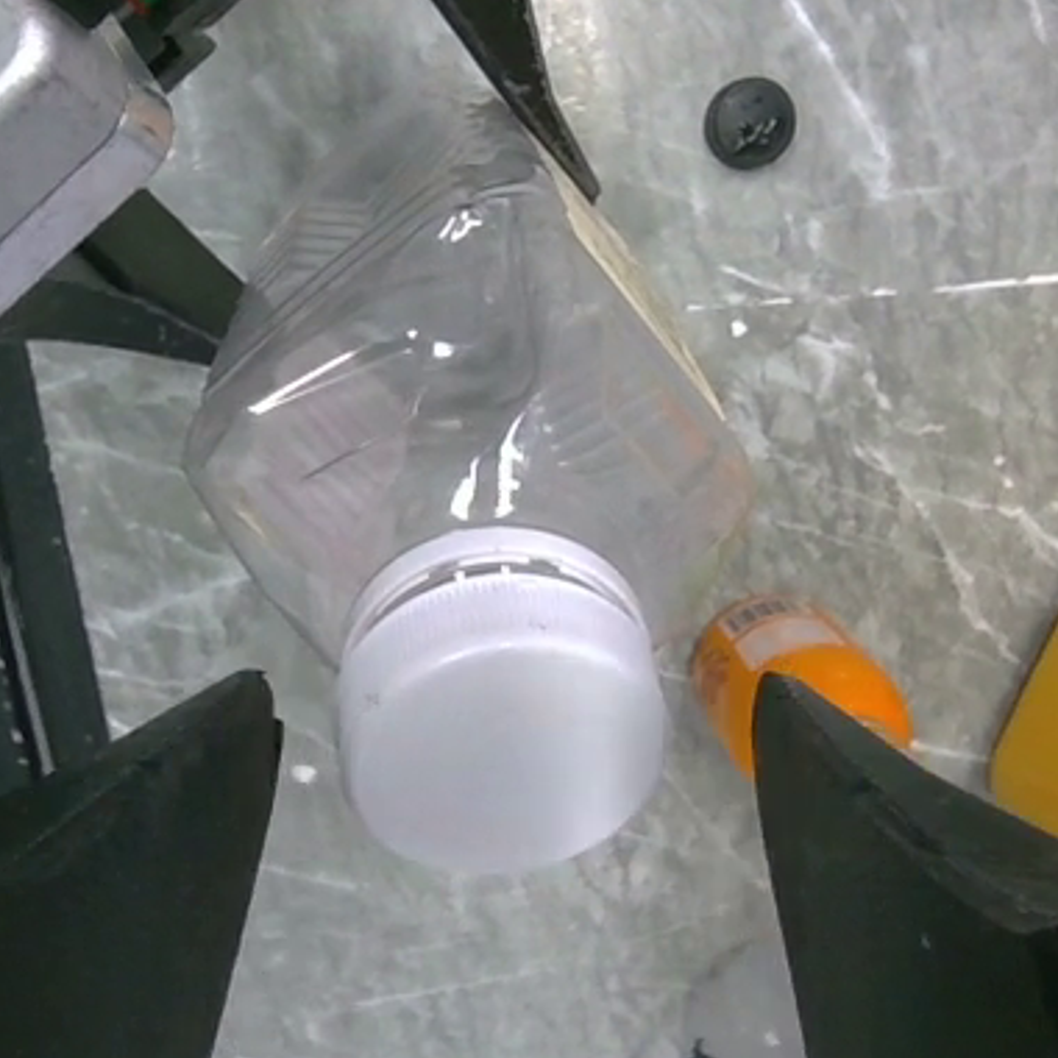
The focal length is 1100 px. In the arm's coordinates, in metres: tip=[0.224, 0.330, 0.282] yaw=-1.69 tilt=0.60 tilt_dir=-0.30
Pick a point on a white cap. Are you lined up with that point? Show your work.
White cap: at (502, 708)
Spot straight below the gripper: (510, 700)
Offset right in the picture ~ -0.003 m
Offset up in the picture ~ 0.009 m
Picture right, in the arm's axes = (cos(yaw), sin(yaw)) = (cos(-1.69), sin(-1.69)) = (-0.119, -0.993)
Picture up, in the arm's axes = (-sin(yaw), cos(yaw)) = (0.993, -0.119)
Move = offset right * picture right + offset up * picture up = -0.003 * (-0.119, -0.993) + 0.009 * (0.993, -0.119) = (0.009, 0.002) m
Goal = tip + move = (0.224, 0.330) + (0.009, 0.002) = (0.233, 0.332) m
Distance to move = sqrt(0.009**2 + 0.002**2) = 0.009 m
Lined up (within 0.02 m)? 0.009 < 0.02, so yes
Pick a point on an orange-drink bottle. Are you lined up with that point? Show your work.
Orange-drink bottle: at (772, 633)
Spot straight below the gripper: (510, 700)
Offset right in the picture ~ 0.112 m
Offset up in the picture ~ -0.079 m, after correcting for the viewing angle (in raw pixels, the point is above the landing spot)
Picture right, in the arm's axes = (cos(yaw), sin(yaw)) = (cos(-1.69), sin(-1.69)) = (-0.119, -0.993)
Picture up, in the arm's axes = (-sin(yaw), cos(yaw)) = (0.993, -0.119)
Move = offset right * picture right + offset up * picture up = 0.112 * (-0.119, -0.993) + (-0.079) * (0.993, -0.119) = (-0.092, -0.102) m
Goal = tip + move = (0.224, 0.330) + (-0.092, -0.102) = (0.132, 0.228) m
Distance to move = sqrt((-0.092)**2 + (-0.102)**2) = 0.137 m
Lined up (within 0.02 m)? 0.137 >= 0.02, so no
